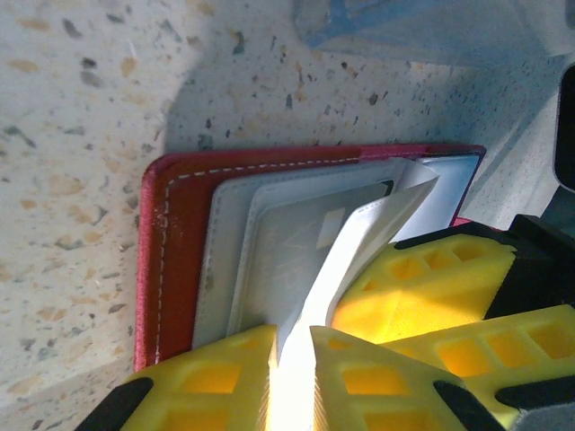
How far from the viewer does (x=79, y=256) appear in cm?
5.7

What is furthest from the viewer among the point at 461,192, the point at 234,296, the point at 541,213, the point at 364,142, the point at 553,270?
the point at 541,213

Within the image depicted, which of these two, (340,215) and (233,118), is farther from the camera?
(340,215)

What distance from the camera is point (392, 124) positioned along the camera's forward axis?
105mm

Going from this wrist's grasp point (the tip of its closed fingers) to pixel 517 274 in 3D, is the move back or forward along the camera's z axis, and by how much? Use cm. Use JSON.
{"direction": "forward", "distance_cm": 2.5}

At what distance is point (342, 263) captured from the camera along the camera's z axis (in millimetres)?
102

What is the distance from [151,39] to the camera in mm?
49

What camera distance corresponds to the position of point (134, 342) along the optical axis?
0.07 metres

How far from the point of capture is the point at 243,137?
2.71 inches

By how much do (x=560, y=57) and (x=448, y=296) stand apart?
0.18 metres

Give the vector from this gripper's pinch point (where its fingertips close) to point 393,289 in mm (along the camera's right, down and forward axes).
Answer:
(33, -10, 21)

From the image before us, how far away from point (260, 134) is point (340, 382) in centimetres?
5.0

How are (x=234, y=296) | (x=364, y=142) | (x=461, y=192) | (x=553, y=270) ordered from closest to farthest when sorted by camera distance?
(x=234, y=296), (x=364, y=142), (x=553, y=270), (x=461, y=192)

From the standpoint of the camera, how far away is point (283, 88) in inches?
2.76

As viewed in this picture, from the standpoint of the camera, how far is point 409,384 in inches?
2.40

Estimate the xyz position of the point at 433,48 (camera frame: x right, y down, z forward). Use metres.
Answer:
(0.043, -0.049, 0.101)

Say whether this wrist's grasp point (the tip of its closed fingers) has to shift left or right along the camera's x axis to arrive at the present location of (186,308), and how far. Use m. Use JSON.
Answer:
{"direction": "left", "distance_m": 0.021}

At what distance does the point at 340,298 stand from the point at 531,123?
0.641 feet

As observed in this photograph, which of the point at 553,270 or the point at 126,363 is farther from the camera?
the point at 553,270

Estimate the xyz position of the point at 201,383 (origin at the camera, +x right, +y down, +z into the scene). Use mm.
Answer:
(-17, 34, 71)

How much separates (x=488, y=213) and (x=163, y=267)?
26.0 centimetres

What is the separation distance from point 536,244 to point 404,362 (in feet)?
0.31

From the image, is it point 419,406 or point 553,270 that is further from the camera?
point 553,270

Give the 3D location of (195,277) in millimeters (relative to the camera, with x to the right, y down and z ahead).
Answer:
(-18, 12, 67)

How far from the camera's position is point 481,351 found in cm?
8.9

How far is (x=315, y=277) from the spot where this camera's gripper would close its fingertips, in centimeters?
1.8

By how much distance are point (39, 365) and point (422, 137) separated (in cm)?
12.3
